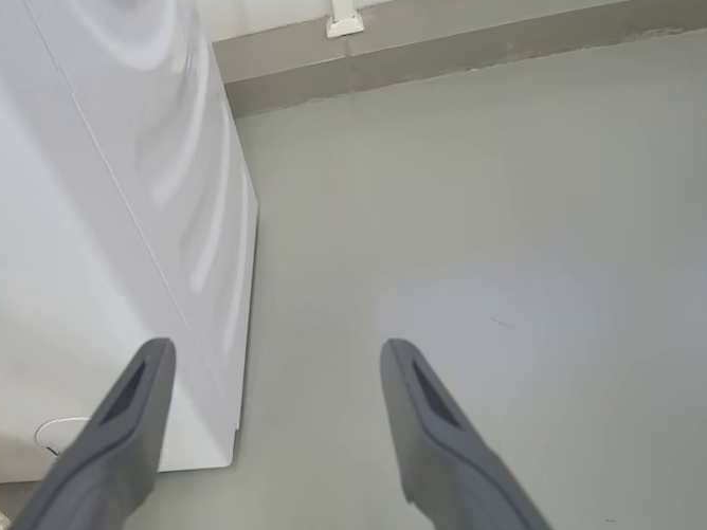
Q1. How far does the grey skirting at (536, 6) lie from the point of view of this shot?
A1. 940 mm

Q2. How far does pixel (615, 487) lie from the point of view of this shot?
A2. 425 mm

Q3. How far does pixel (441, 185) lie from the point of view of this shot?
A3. 737 mm

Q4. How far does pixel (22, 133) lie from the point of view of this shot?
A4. 219 mm

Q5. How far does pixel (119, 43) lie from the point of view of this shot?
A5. 318 mm

